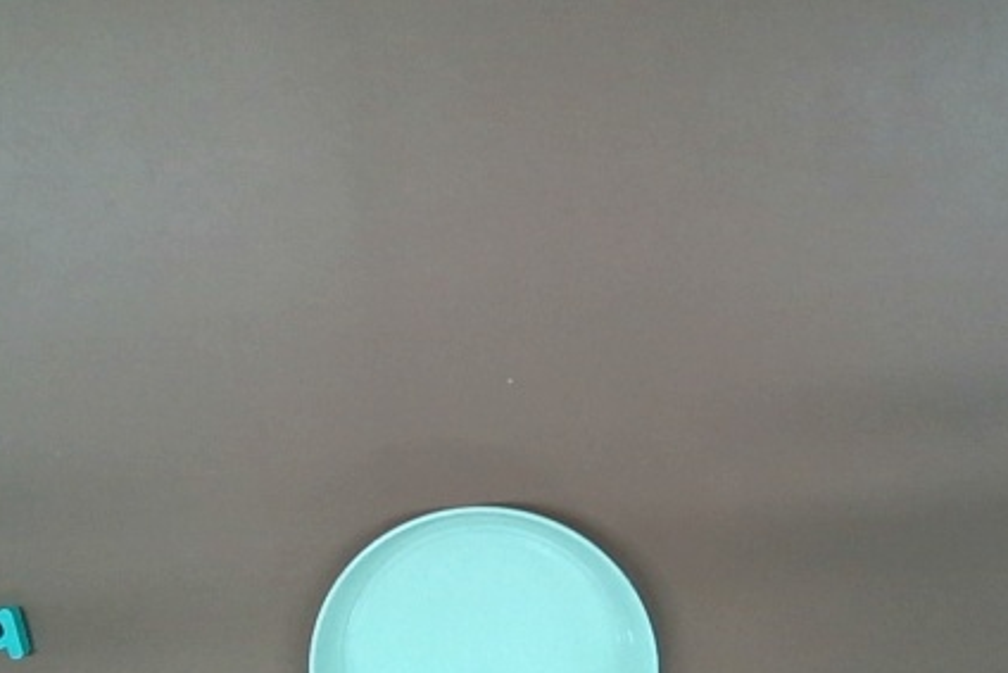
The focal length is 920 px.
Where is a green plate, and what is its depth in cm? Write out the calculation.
Location: (486, 650)
Edge pixels: (310, 670), (657, 670)
Size in pixels = 657 - 310 = 347 px
Physical size ≈ 19.9 cm
Depth = focal length * physical size / size in pixels = 920 * 19.9 / 347 = 52.8 cm
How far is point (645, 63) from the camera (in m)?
0.495
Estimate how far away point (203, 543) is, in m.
0.539
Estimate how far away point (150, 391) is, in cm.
52.6
